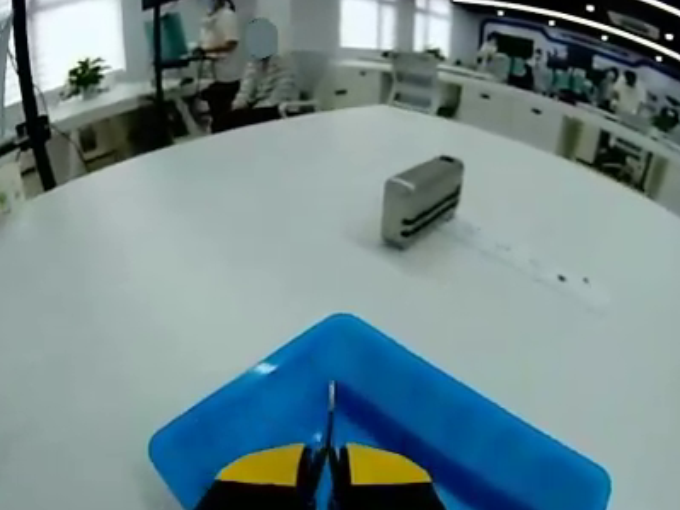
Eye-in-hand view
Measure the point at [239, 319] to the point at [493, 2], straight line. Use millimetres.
about 6861 millimetres
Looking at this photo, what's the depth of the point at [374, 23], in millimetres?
about 4909 millimetres
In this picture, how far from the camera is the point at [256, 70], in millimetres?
about 1938 millimetres
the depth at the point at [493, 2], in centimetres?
about 469.2 centimetres
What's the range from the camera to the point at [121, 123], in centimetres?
about 209.0 centimetres
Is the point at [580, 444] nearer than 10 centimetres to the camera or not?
nope
